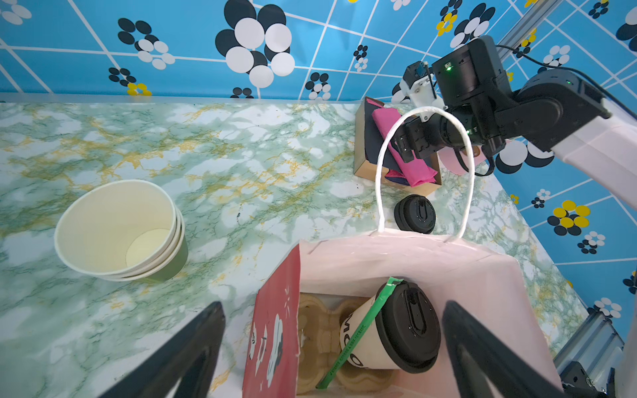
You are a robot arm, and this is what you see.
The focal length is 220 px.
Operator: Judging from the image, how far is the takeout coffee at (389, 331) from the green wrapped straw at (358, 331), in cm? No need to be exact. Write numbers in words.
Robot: three centimetres
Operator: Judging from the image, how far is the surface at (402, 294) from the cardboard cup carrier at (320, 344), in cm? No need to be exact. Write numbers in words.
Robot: fourteen centimetres
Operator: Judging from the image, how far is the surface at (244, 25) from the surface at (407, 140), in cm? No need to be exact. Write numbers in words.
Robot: thirty-seven centimetres
